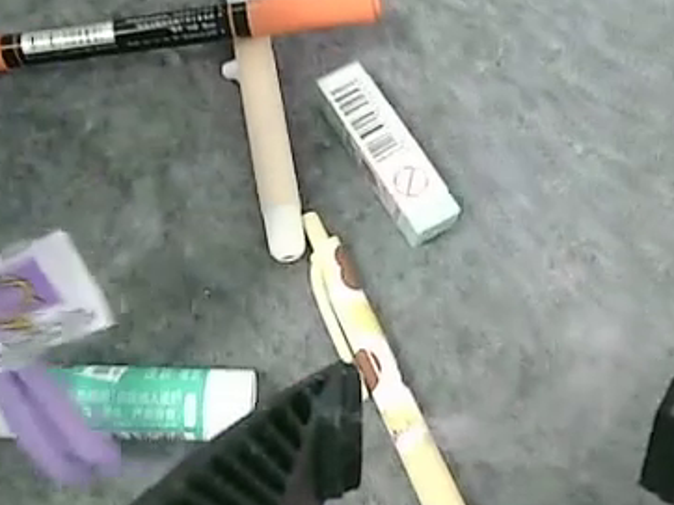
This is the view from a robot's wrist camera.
Judging by depth only, is the marker at [149, 28] nearer to the viewer than the yellow pen at [403, 442]? True or false?
False
Distance of the point at [628, 395] from camera < 0.4 m? True or false?
True
How far into the scene is the point at [576, 422], counting from the camera, in metres?
0.252 m
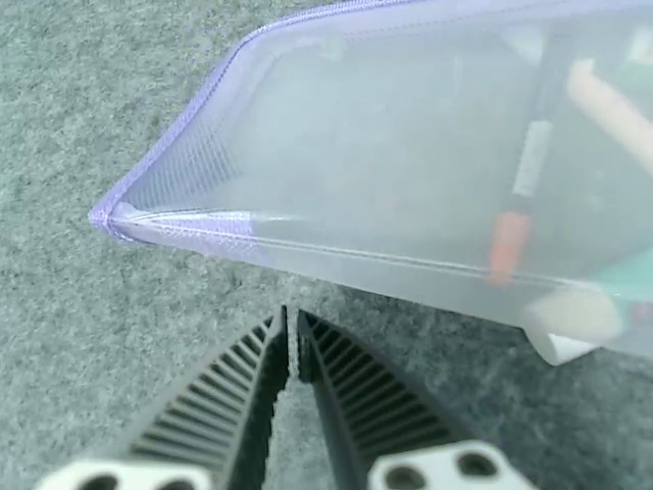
Judging by depth only, is the orange-tipped pen at [508, 240] nearer to the viewer than the point at [108, 84]? True or false?
True
Distance of the point at [482, 246] from camera < 0.3 m? True or false?
True
How far into the scene is the point at [156, 196], counting from the camera, in metres?
0.195 m
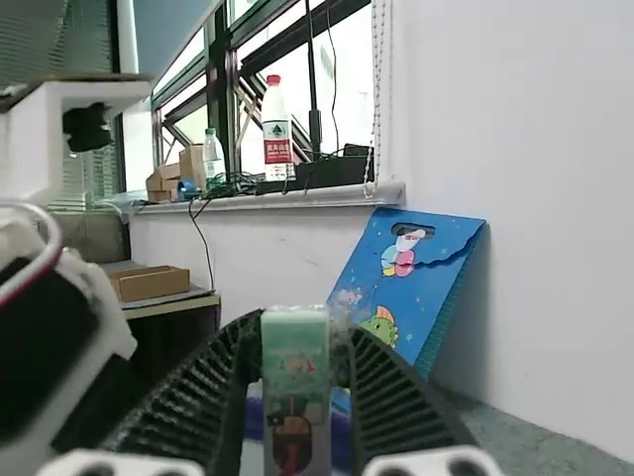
Judging by depth only, is the smaller bottle at [210, 157] nearer to the viewer than the eraser at [294, 382]? True or false?
False
Distance of the red label at [277, 152] from camera < 2 m? True or false?
True
How far into the scene is the open brown box at [149, 282], counting from the camera, in metres?
1.244 m
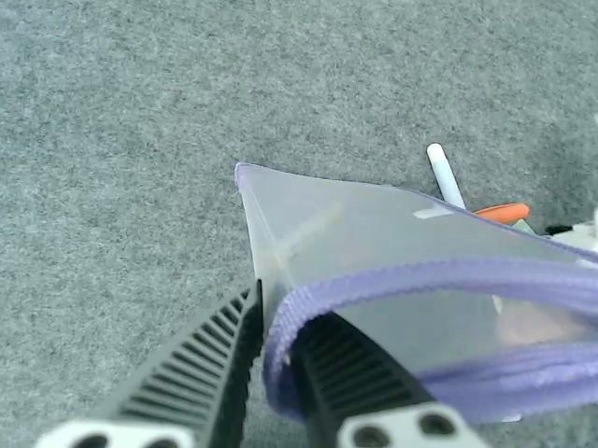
Judging by depth only, is the point at [195, 148] nearer to the viewer than the point at [189, 355]? True or false?
False
Distance of the point at [109, 131] from camera < 0.1 m? True or false?
False
How far into the scene is the point at [186, 31], counting from the camera, in metres?
0.320 m
